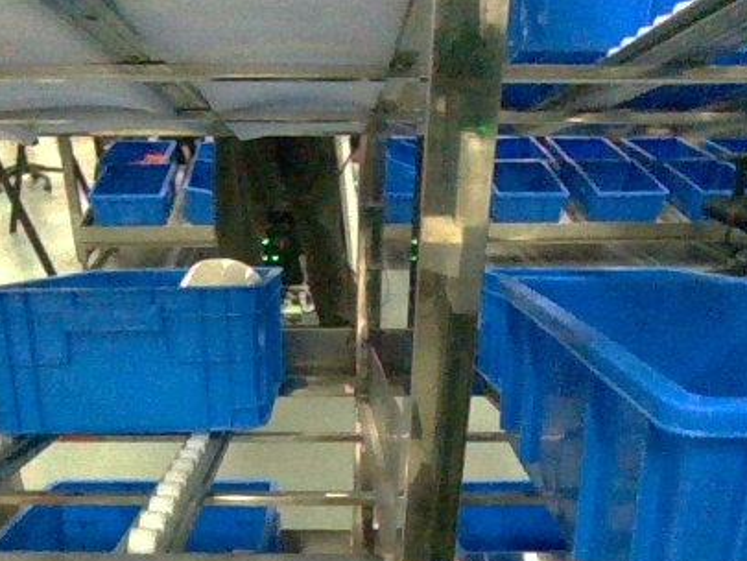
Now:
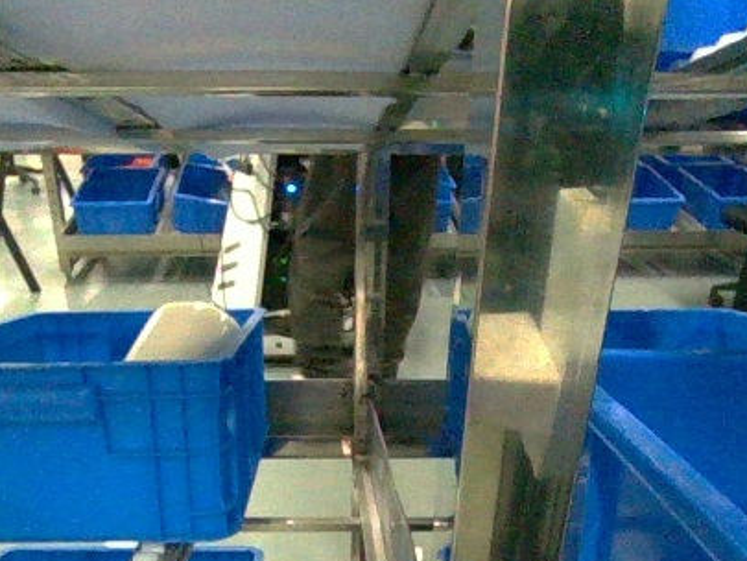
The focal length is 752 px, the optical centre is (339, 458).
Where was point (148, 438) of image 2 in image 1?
[199, 347]
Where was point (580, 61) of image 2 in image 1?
[471, 51]
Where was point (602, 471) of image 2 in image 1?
[534, 347]
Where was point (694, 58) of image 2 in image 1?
[607, 54]
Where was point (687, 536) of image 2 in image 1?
[574, 361]
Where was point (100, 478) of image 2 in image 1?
[161, 380]
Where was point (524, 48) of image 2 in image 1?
[443, 45]
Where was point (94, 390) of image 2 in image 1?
[159, 308]
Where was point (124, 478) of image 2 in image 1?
[179, 380]
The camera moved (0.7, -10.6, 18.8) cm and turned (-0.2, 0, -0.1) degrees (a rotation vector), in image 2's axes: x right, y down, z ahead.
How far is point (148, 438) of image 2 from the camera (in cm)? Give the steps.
Same point in image 1: (199, 347)
Lens distortion: small
With the camera's turn undone = (199, 347) rotated by (0.2, 0, 0.1) degrees = (199, 344)
Shift in y = 344 - 438 = -94 px
Pixels from centre = 344 - 458 = -114 px
Depth = (focal length * move down - pixels from centre * move ahead) / shift = (752 * (-10.6) - (-114) * 18.8) / (-94) = (-7971.2 - (-2143.2)) / (-94) = -5828 / (-94) = 62.0 cm
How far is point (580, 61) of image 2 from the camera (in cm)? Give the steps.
Same point in image 1: (471, 51)
Lens distortion: small
With the camera's turn undone = (471, 51) rotated by (0.2, 0, 0.1) degrees = (472, 48)
Shift in x = 472 - 580 = -108 px
Pixels from centre = 472 - 339 = 133 px
Depth = (focal length * move right - pixels from centre * move ahead) / shift = (752 * 0.7 - 133 * 18.8) / (-108) = (526.4 - 2500.4) / (-108) = -1974 / (-108) = 18.3 cm
